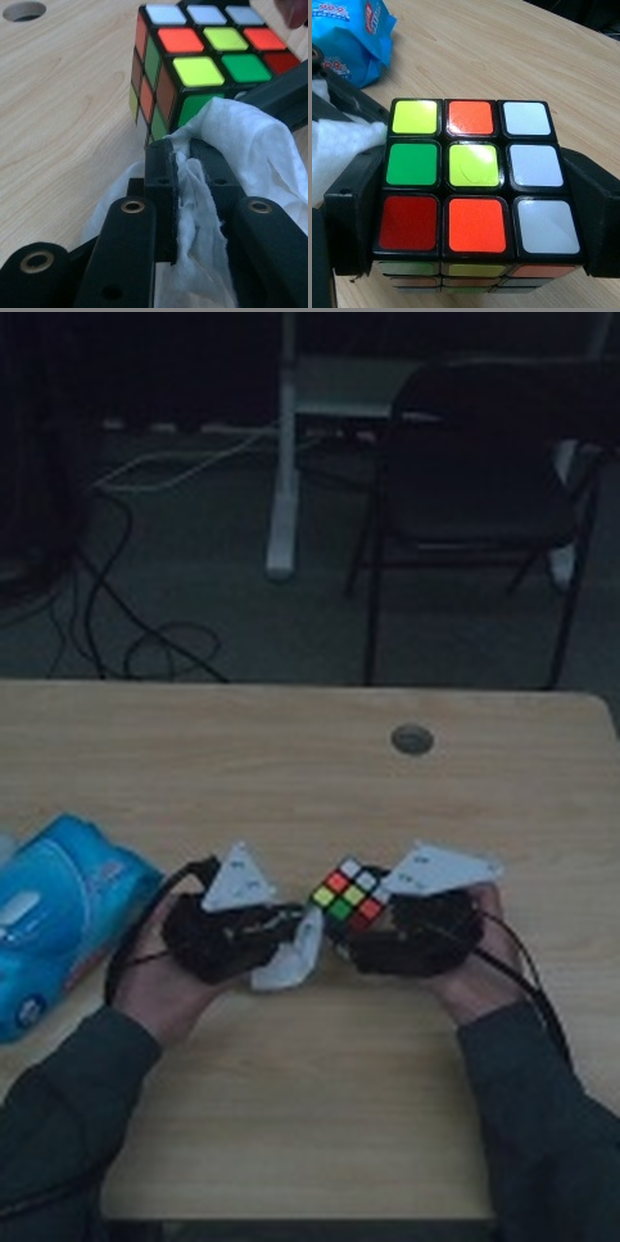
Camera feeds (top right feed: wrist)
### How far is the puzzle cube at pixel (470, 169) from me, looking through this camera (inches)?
3.4in

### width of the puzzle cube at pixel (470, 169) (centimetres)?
5.6cm

